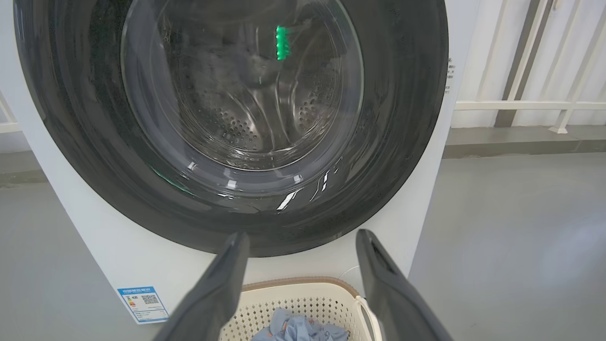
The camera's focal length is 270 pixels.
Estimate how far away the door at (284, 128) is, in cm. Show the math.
Physical size ≈ 46.4 cm
Edges: (46, 128), (433, 128)
Size in the image = 433 − 46 = 387 px
Depth = focal length × physical size / size in the image = 270 × 46.4 / 387 = 32.4 cm
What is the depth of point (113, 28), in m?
0.285
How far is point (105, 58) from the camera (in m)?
0.297
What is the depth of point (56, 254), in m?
0.739
